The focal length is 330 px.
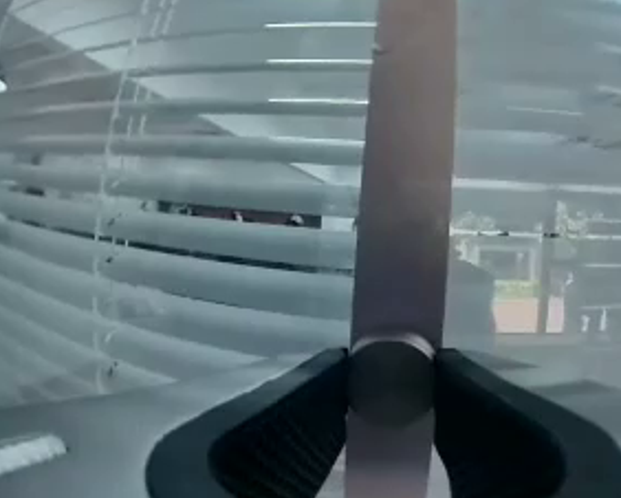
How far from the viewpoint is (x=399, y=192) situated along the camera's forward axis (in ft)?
0.34

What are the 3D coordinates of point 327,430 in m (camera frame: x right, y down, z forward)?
(0.003, 0.058, 0.102)

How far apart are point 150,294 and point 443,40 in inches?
7.71

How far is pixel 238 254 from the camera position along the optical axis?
17.4cm

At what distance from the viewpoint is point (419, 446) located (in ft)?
0.35

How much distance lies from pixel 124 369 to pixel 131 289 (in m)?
0.05

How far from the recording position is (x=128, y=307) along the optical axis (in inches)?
7.88

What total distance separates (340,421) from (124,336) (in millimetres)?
149

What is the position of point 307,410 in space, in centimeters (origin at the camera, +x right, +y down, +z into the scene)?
(-0.2, 4.5, 9.2)

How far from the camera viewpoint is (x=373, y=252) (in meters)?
0.11

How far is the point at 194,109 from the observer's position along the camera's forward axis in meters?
0.18

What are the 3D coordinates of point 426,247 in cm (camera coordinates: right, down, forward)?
(3.7, 0.0, 10.3)

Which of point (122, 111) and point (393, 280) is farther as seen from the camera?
point (122, 111)

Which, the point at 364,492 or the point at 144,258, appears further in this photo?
the point at 144,258

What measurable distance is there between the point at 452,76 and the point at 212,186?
13.1 cm

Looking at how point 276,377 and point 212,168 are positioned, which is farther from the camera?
point 212,168

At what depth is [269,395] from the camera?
83 millimetres

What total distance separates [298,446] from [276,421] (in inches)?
0.55

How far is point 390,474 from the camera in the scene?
11.3 centimetres

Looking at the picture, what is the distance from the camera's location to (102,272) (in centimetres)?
20.3

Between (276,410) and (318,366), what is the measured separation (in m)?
0.02
